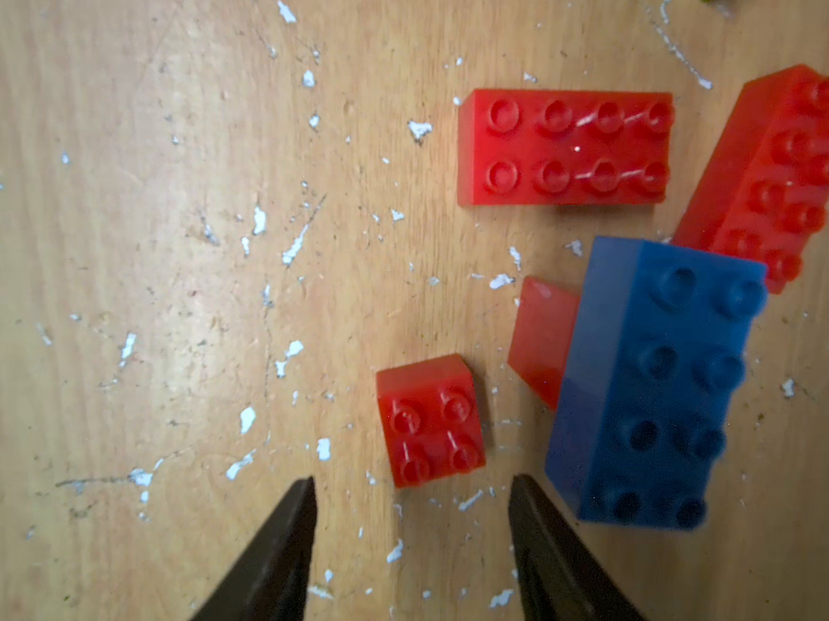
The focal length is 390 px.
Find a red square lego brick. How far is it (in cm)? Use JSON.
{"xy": [779, 164], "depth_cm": 12.5}
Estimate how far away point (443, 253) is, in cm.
13.7
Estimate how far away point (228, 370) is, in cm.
13.6
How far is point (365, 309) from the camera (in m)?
0.14
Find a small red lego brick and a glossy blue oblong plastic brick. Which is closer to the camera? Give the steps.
Small red lego brick: pixel (547, 147), depth ≈ 11.6 cm
Glossy blue oblong plastic brick: pixel (670, 303), depth ≈ 8.4 cm
Depths: 8.4 < 11.6
Closer to the camera: glossy blue oblong plastic brick
